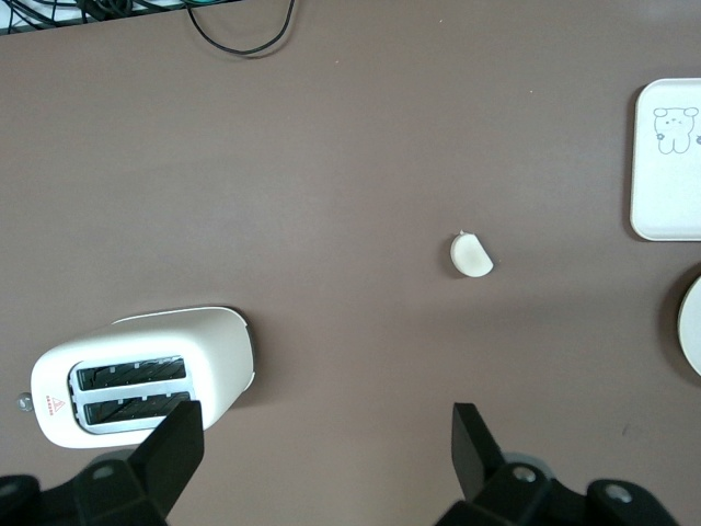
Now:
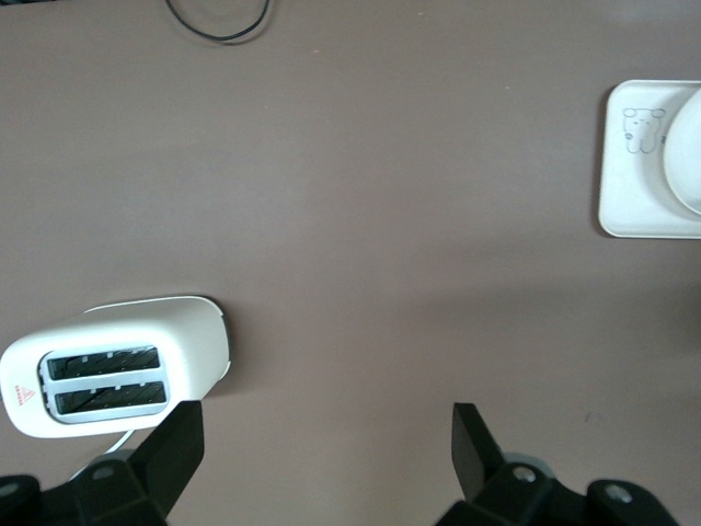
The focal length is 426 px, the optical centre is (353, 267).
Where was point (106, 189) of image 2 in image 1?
[133, 202]
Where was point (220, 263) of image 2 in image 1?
[244, 273]
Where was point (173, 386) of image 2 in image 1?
[199, 396]
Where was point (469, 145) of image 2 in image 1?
[493, 150]
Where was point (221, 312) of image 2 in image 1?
[246, 323]
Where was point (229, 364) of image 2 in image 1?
[253, 375]
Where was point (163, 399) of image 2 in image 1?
hidden
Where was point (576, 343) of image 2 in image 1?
[611, 352]
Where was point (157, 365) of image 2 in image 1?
[183, 375]
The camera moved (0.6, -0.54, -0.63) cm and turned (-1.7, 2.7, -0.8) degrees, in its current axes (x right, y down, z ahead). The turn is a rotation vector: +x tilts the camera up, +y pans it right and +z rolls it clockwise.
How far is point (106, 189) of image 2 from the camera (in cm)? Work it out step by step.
Same point in image 1: (133, 202)
Lens distortion: small
With the camera's turn undone = (133, 202) rotated by (1.7, -2.7, 0.8) degrees = (107, 184)
Disparity in y = 184 - 189 = -5 px, too small to triangulate
Depth ≈ 61.3 cm
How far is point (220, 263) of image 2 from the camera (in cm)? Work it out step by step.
Same point in image 1: (244, 273)
Lens distortion: small
With the camera's turn undone = (244, 273) rotated by (1.7, -2.7, 0.8) degrees = (222, 259)
Disparity in y = 259 - 263 = -4 px, too small to triangulate
Depth ≈ 62.5 cm
